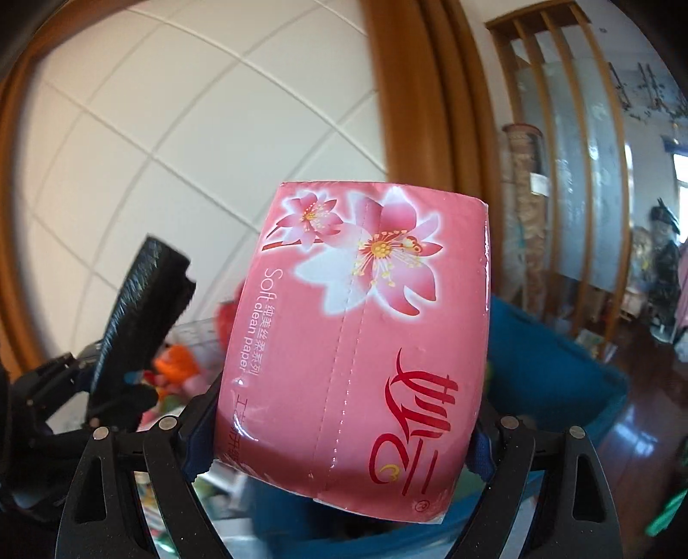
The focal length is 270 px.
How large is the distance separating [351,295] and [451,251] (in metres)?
0.04

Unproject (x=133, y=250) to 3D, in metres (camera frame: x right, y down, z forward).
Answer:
(-0.638, -0.134, 0.632)

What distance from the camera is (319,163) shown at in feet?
2.46

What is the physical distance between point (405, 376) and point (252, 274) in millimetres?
64

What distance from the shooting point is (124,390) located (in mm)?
111

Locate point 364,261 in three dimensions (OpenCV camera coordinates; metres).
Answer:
(0.008, -0.011, 0.087)

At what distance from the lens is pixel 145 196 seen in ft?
1.98

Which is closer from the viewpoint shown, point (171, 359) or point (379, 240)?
point (379, 240)

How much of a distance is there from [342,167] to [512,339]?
27.06 inches

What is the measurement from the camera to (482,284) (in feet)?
0.26

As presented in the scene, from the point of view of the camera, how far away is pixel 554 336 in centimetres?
27.4

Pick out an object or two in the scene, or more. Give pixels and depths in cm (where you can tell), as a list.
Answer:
- pink tissue pack [356,344]: 8.0 cm
- black roll [137,310]

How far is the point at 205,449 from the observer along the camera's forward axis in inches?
2.85

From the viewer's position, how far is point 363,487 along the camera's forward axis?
0.07 meters

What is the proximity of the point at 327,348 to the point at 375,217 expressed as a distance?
4.8 cm

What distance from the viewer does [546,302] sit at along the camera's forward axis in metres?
1.10

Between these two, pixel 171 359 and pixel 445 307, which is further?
pixel 171 359

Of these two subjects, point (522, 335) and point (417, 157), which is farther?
point (417, 157)
